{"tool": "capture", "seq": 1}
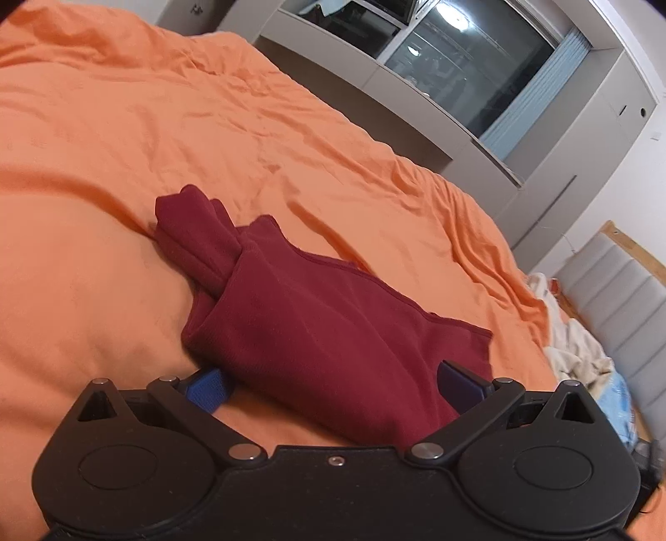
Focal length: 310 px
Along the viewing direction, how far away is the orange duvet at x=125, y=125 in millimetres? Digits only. 306
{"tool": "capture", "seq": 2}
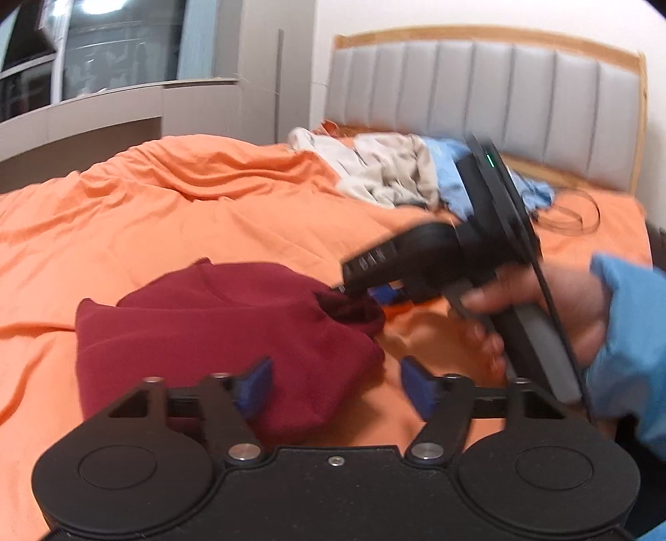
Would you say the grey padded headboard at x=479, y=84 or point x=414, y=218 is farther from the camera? grey padded headboard at x=479, y=84
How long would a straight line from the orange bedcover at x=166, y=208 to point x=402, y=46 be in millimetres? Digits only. 1158
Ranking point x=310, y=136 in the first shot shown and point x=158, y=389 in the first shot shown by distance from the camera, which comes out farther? point x=310, y=136 in the first shot shown
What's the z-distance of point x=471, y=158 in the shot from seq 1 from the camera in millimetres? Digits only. 1627
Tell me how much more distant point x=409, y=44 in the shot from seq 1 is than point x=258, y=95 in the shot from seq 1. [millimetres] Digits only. 1053
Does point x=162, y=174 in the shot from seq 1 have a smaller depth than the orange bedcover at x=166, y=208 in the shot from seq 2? Yes.
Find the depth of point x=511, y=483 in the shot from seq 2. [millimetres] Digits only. 45
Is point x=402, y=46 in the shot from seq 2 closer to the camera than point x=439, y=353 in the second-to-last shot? No.
